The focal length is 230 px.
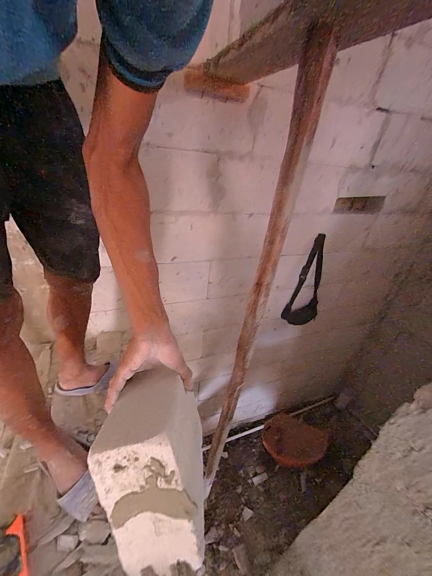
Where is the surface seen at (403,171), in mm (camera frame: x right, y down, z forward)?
(997, -621, 1215)

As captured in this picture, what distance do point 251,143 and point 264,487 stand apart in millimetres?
2049

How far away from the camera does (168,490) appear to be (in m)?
0.266

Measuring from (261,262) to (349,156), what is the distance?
2.809 feet

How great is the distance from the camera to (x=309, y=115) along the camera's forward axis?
0.381 m

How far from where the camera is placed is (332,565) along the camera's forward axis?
41.4 centimetres

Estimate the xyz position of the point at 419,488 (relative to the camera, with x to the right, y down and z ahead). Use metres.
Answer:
(0.228, 0.225, 0.257)

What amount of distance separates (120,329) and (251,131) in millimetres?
975

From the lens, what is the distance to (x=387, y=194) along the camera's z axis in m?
1.257

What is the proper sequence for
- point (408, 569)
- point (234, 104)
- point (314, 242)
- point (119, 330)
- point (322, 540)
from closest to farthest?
point (408, 569), point (322, 540), point (234, 104), point (119, 330), point (314, 242)

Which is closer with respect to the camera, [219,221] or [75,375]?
[75,375]

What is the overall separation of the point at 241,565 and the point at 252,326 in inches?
62.14

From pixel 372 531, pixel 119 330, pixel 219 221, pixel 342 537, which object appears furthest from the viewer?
pixel 119 330

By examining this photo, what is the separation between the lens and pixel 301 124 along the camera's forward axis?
15.50 inches

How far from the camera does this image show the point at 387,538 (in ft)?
0.967

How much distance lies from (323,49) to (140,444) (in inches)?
23.68

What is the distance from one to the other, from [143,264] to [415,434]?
389 mm

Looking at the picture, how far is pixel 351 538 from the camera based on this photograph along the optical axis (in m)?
0.360

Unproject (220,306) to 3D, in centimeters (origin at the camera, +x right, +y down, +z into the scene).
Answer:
(2.4, 9.4, 114.8)

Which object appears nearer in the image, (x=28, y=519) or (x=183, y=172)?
(x=28, y=519)

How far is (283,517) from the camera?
1.414m

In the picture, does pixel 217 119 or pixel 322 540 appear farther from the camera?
pixel 217 119

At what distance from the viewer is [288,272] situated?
1315 mm
